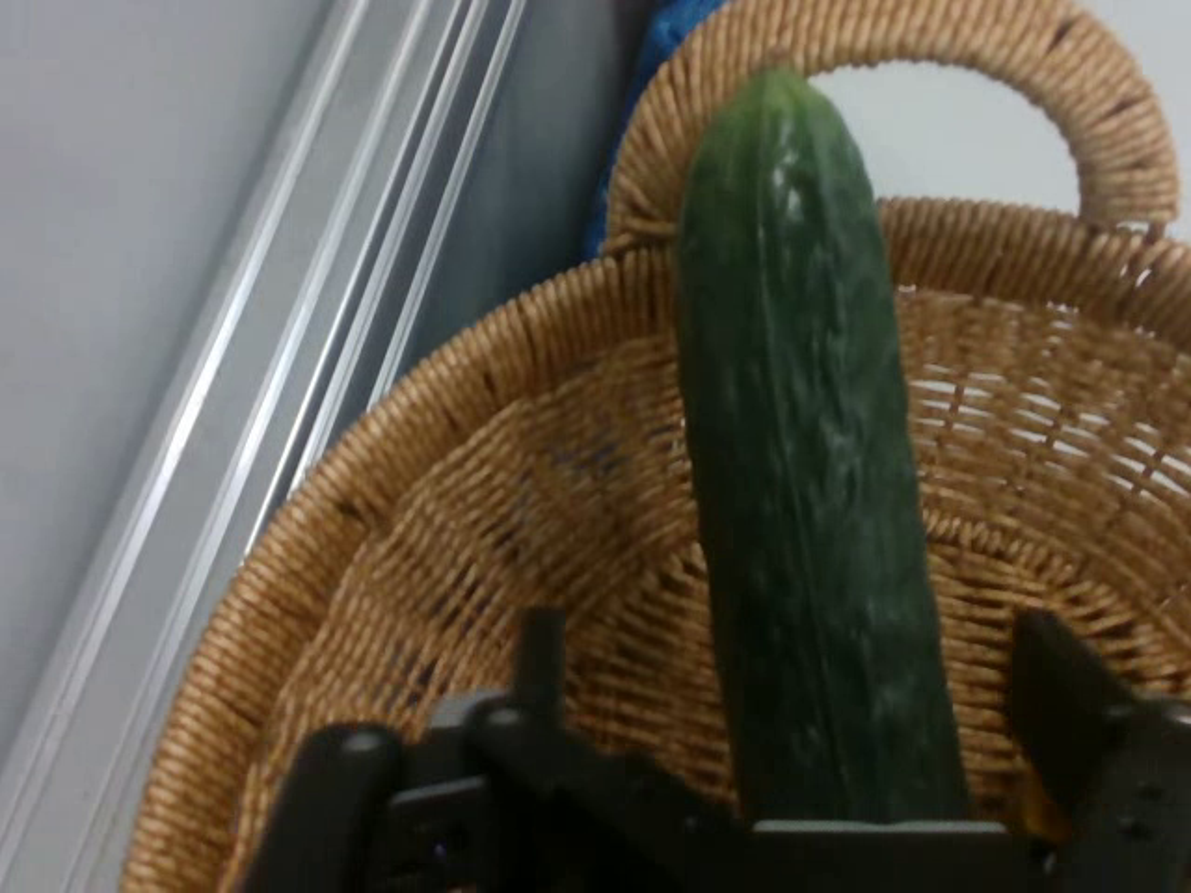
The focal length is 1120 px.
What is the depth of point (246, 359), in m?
0.43
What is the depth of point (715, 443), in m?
0.19
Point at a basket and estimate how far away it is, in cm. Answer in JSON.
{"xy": [514, 479], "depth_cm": 25.8}
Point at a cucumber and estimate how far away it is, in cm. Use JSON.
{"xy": [825, 614], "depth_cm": 17.8}
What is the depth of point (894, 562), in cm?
18.1
